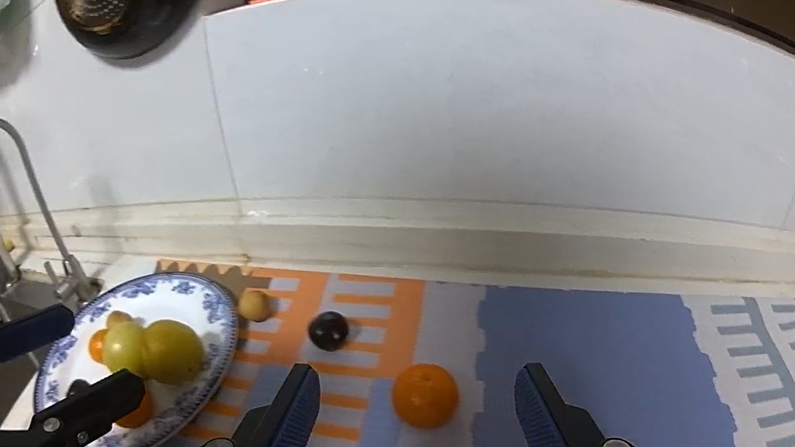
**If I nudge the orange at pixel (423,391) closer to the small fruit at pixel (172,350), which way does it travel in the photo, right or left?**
Left

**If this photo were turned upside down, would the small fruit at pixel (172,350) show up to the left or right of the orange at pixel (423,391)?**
Right

